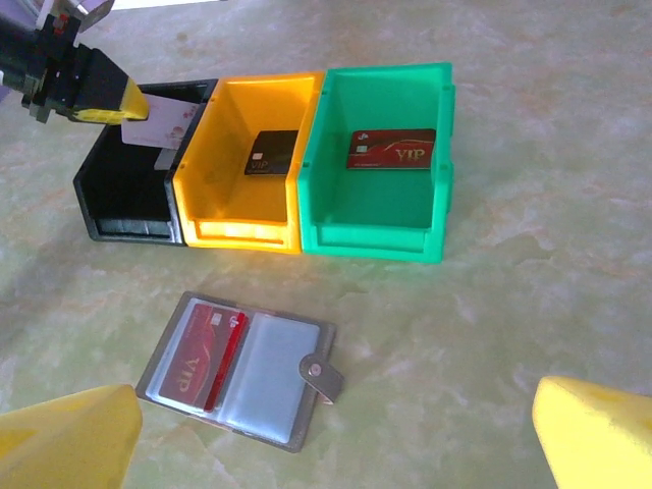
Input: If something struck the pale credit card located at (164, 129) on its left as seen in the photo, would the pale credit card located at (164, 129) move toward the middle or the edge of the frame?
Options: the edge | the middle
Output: the middle
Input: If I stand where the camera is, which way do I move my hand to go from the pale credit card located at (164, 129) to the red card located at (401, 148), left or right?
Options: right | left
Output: right
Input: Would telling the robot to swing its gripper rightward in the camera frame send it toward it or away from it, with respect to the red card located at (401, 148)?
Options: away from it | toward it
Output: toward it
